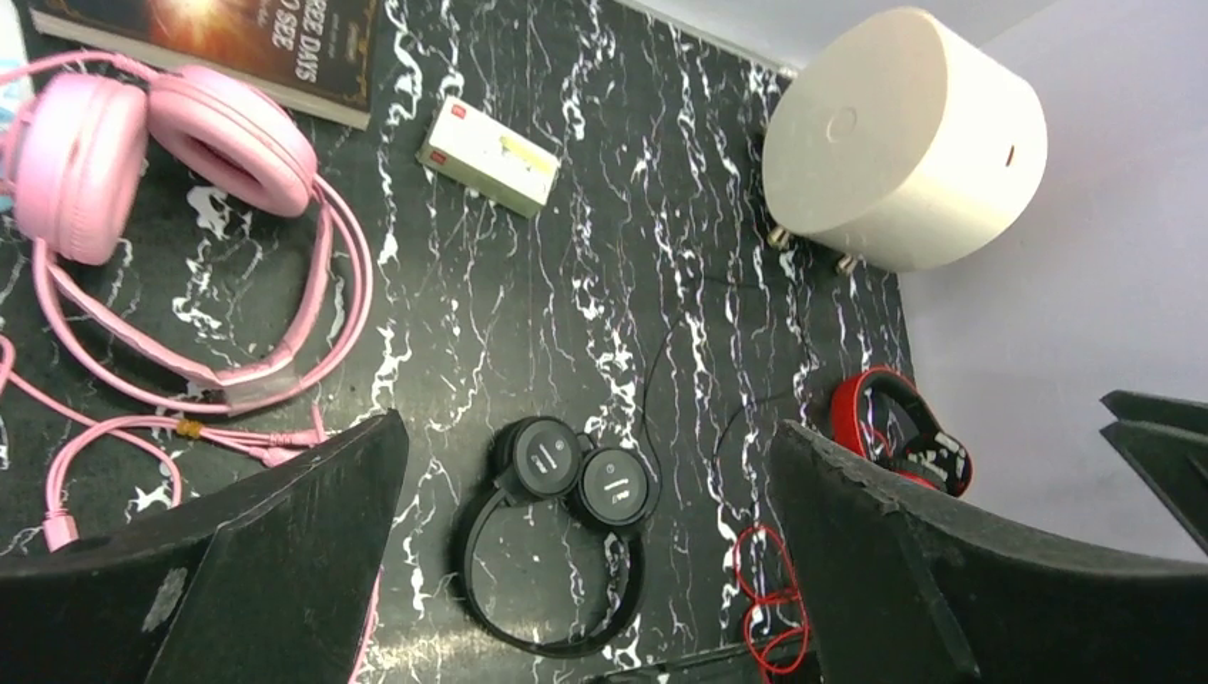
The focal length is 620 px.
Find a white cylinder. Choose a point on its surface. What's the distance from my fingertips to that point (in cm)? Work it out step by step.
Where the fingertips would meet: pixel (582, 421), depth ≈ 14.9 cm
White cylinder: pixel (908, 136), depth ≈ 57.6 cm
Ahead = object depth - fingertip depth = 57.6 - 14.9 = 42.7 cm
Right of the fingertips ≈ 30.0 cm
Down from the fingertips ≈ -21.8 cm
Total distance = √(ahead² + right² + down²) = √(42.7² + 30.0² + (-21.8)²) = 56.6 cm
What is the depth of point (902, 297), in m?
0.889
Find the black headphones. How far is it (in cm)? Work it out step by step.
Location: (543, 463)
Edges: (515, 646), (598, 448)
Apparent size = √((598 - 515)² + (646 - 448)²) = 215 px
Physical size ≈ 16.7 cm
Distance = focal length · physical size / apparent size = 620 · 16.7 / 215 = 48.2 cm
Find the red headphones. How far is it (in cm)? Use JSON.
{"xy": [933, 462], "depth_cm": 74.5}
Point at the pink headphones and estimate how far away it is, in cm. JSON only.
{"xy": [73, 148], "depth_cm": 31.5}
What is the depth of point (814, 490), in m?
0.117
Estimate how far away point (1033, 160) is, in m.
0.612
